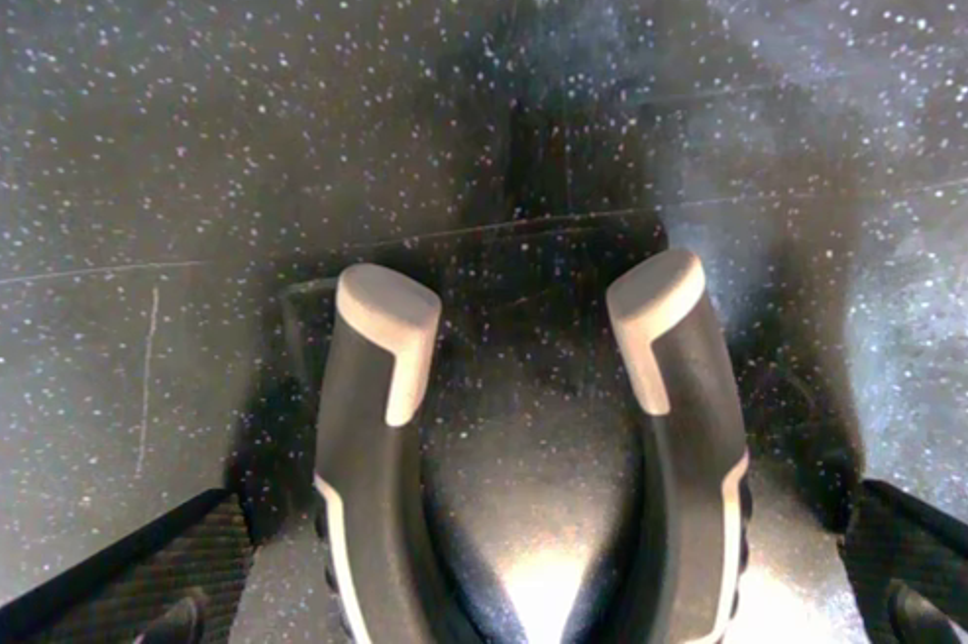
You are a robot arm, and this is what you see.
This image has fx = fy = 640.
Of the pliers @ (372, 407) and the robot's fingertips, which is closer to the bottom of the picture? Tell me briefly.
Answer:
The robot's fingertips are nearer the bottom of the picture than the pliers @ (372, 407).
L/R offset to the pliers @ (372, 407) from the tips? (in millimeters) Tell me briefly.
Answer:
Looks like 18 millimetres left.
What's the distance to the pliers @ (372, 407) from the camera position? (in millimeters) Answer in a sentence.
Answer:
It's about 76 millimetres away.
